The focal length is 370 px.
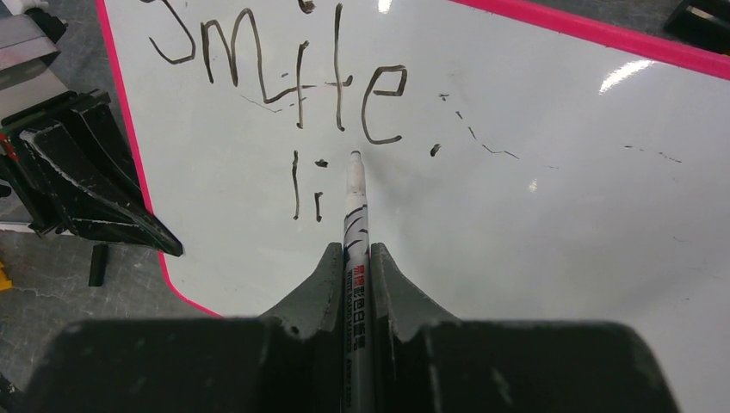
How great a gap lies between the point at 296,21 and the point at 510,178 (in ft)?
0.393

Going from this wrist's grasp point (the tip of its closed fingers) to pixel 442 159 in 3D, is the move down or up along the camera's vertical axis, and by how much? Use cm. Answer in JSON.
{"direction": "up", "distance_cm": 4.0}

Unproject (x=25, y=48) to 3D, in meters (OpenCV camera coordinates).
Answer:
(-0.197, -0.093, 0.215)

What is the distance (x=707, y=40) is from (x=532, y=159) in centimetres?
34.6

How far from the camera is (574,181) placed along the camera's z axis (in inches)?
6.15

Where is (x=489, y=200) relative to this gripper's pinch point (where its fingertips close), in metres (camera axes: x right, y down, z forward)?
(0.061, -0.021, 0.025)

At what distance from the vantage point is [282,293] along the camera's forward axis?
28.1 cm

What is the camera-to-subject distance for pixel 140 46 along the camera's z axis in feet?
0.678

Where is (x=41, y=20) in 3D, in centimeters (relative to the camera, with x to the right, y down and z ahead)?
(-19.4, -11.4, 22.3)

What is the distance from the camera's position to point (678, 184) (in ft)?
0.471

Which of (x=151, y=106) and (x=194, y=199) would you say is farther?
(x=194, y=199)

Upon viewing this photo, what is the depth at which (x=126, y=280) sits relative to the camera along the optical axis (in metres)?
0.373

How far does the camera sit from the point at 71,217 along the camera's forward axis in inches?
10.98

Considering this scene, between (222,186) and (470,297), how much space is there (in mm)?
168

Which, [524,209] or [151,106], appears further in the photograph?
[151,106]

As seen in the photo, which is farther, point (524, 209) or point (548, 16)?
point (524, 209)

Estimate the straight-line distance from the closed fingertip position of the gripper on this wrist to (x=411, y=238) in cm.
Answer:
6.2

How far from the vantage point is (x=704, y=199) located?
0.143m

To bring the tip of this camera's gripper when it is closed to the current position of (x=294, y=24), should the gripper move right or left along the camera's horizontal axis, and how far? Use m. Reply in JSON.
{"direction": "left", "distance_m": 0.030}

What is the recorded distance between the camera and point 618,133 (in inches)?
5.60

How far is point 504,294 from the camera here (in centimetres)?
20.2

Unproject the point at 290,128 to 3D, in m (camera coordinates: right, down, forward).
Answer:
(-0.038, -0.042, 0.197)

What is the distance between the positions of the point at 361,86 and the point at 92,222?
0.247m

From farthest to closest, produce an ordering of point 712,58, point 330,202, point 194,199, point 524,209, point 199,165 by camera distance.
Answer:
point 194,199 → point 199,165 → point 330,202 → point 524,209 → point 712,58

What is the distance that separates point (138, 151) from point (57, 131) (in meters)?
0.051

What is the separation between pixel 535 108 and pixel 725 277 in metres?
0.108

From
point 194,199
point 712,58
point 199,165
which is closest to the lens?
point 712,58
